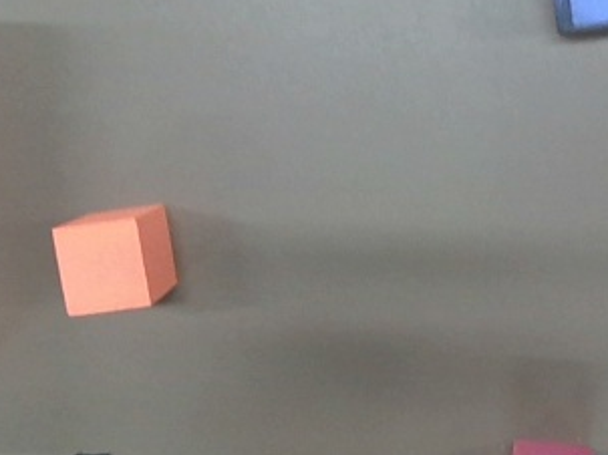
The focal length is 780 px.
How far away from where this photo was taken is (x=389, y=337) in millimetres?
595

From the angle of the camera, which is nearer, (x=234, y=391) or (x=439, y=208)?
(x=439, y=208)

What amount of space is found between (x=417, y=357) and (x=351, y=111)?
0.630 feet

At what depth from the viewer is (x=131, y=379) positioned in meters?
0.634

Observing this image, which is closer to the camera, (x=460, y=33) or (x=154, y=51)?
(x=460, y=33)

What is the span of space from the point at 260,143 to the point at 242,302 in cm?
12.2

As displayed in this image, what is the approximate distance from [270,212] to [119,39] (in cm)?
16.9

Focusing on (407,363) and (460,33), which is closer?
(460,33)

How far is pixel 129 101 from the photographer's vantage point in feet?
1.949

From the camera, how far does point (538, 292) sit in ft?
1.871

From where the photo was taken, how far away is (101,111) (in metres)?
0.599

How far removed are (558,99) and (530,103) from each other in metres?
0.020

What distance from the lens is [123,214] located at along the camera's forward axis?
584mm

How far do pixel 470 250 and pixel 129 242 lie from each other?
9.52 inches

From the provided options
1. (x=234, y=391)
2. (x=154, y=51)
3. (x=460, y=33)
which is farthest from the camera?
(x=234, y=391)

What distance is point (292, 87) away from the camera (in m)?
0.572

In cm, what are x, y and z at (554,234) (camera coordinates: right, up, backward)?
(18.5, -0.5, -56.0)

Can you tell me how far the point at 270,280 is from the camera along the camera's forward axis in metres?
0.602

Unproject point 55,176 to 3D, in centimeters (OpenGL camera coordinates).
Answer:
(-18.6, 4.0, -61.4)

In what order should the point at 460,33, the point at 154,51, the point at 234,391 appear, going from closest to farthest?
the point at 460,33, the point at 154,51, the point at 234,391

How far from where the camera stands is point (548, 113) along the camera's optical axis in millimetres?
545

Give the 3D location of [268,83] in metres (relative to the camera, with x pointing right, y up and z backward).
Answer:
(-0.025, 0.106, -0.575)

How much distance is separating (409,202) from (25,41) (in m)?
0.310
